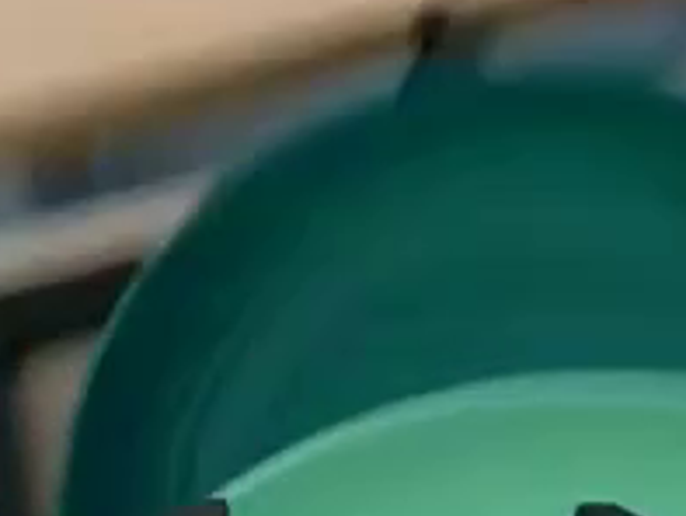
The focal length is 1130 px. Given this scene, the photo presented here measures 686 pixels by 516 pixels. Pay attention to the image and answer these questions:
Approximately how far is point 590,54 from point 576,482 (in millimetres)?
179

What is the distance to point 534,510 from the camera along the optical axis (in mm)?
235

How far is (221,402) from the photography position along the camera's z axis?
11.31 inches

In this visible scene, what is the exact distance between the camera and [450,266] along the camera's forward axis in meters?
0.305

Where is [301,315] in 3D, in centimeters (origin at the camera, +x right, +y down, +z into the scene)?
(-1.2, 1.6, 29.8)

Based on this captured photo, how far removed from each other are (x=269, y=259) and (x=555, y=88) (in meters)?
0.087

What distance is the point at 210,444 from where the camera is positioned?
0.284 m

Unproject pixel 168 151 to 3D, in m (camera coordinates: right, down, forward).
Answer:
(-0.055, -0.033, 0.356)

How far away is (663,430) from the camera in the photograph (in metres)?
0.234

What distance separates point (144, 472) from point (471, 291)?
99mm

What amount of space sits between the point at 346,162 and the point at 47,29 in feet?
0.471

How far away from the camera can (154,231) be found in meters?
0.340

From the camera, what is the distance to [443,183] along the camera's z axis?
305mm

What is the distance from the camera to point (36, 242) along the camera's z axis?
34.1 centimetres

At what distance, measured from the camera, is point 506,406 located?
0.233 meters

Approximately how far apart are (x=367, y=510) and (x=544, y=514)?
37mm

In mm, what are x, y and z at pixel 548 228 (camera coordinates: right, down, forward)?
(54, -7, 307)

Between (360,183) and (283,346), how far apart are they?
0.155 feet
